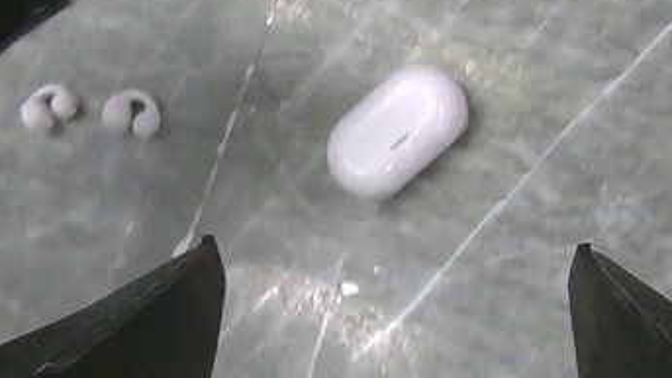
**How far into the scene is the white charging case at x=412, y=116, counting from the camera? Tell me briefly.**
The camera is separated from the white charging case at x=412, y=116 by 32.3cm.

**Would the white charging case at x=412, y=116 go between two walls 8.6cm apart?**
yes

**Please report the distance between the lens and the earbud at x=128, y=110. Tell me briefly.**
Seen from the camera, the earbud at x=128, y=110 lies at a depth of 37.6cm.

**What size is the white charging case at x=412, y=116 along its longest edge? Tell me briefly.**
In real life, the white charging case at x=412, y=116 is about 6.7cm long.

